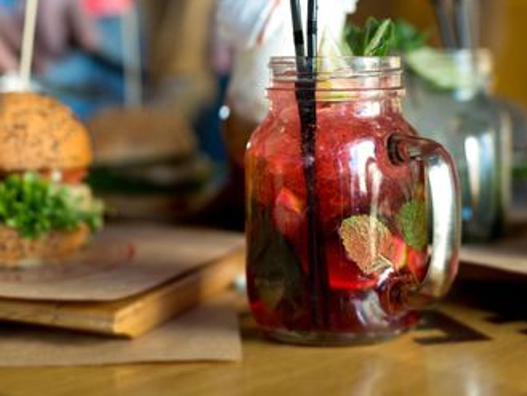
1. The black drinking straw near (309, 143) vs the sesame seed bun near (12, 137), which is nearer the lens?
The black drinking straw.
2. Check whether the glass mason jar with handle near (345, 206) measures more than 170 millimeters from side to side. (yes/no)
No.
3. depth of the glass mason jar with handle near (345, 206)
664 millimeters.
